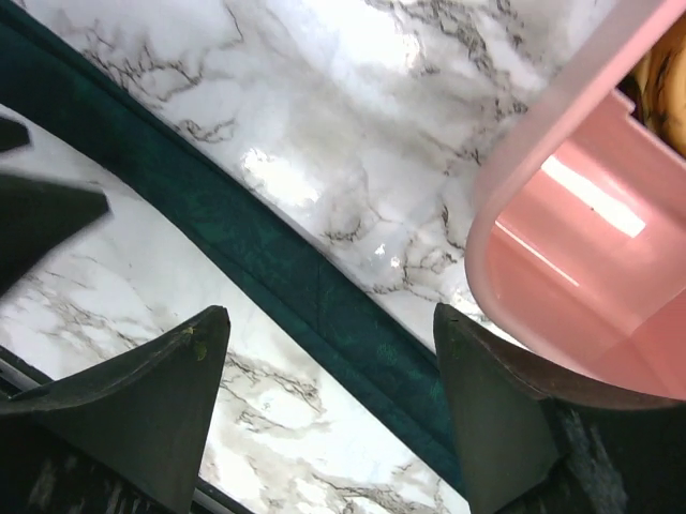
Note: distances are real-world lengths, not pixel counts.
how far apart pixel <398, 371> and pixel <272, 487>
No need to be exact.
Straight line: 13 cm.
how far apart pixel <471, 211> and pixel <247, 102>
No need to be exact.
Straight line: 12 cm.
how far apart pixel <208, 185> and pixel <284, 497>
No need to be exact.
Straight line: 21 cm.
